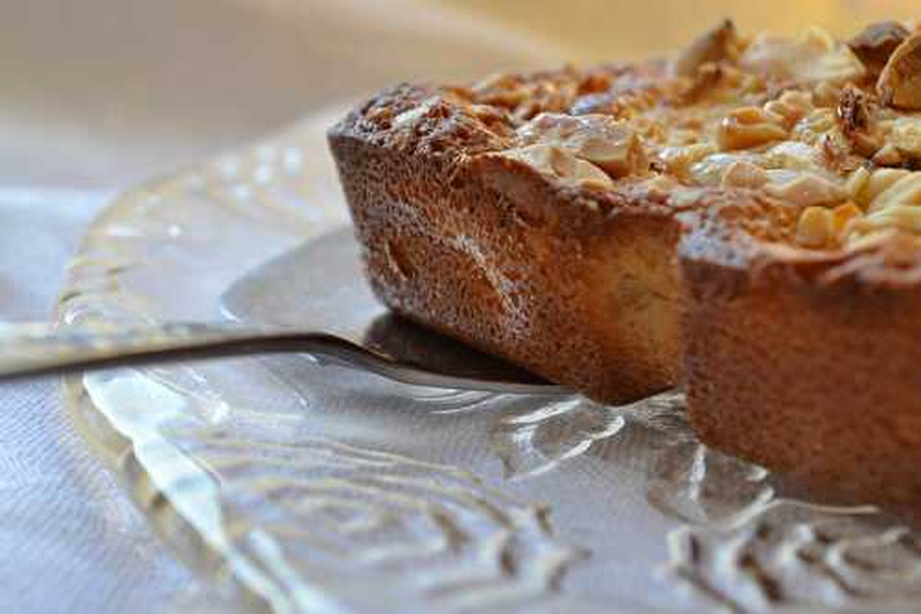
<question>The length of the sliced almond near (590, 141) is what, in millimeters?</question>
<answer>~25 millimeters</answer>
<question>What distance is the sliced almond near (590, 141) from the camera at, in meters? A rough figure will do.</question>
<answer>~0.40 meters</answer>
